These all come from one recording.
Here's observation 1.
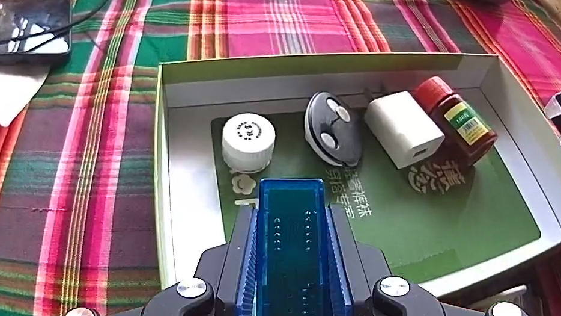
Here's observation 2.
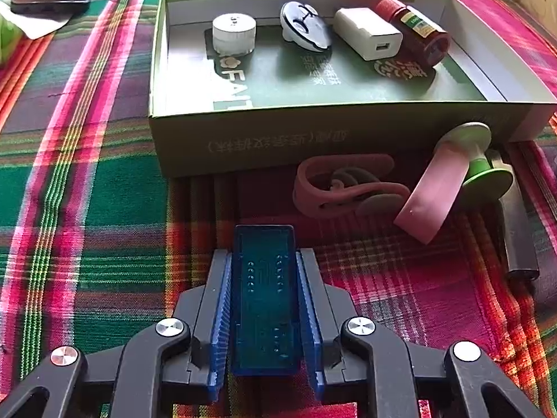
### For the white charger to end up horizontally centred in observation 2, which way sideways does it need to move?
left

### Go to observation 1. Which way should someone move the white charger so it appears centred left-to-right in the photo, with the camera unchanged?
left

